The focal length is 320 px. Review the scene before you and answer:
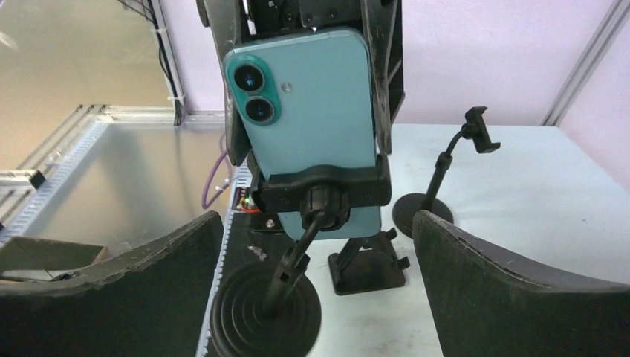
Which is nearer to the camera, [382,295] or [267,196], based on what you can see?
[267,196]

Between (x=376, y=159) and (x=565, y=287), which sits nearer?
(x=565, y=287)

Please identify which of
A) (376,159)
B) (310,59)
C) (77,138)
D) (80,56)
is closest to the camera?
(310,59)

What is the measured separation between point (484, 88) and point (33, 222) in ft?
3.38

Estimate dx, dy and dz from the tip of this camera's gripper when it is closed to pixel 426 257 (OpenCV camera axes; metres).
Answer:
(0.045, 0.014, -0.019)

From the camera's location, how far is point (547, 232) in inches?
23.14

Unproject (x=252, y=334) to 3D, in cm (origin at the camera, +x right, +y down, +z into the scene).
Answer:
(-6.2, 14.6, 29.9)

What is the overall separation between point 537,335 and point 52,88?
4.238 ft

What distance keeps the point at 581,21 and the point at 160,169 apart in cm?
100.3

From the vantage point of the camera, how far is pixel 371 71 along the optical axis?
15.3cm

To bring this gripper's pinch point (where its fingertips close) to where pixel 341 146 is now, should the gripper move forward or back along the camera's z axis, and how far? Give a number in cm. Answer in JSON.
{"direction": "forward", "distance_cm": 2.4}

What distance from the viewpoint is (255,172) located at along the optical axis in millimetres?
193

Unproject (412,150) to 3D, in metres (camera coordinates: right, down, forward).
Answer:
(0.225, -0.067, 0.759)

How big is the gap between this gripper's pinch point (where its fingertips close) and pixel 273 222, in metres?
0.43

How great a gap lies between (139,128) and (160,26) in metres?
0.25

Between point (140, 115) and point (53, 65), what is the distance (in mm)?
470

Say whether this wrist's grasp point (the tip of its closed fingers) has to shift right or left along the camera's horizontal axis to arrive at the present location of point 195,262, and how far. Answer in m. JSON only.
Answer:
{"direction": "left", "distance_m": 0.044}

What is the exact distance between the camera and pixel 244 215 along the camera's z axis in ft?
1.93

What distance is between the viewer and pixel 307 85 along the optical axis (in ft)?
0.50

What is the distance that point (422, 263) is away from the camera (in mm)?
136

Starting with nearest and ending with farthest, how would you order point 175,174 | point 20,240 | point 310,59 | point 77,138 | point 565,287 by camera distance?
point 565,287 < point 310,59 < point 20,240 < point 175,174 < point 77,138

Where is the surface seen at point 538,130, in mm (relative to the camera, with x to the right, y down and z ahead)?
(593, -130, 849)

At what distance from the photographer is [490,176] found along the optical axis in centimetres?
70.2

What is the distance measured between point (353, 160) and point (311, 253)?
0.39m

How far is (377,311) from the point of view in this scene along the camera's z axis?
0.47 m

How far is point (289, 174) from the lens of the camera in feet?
0.61

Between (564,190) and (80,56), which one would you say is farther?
(80,56)
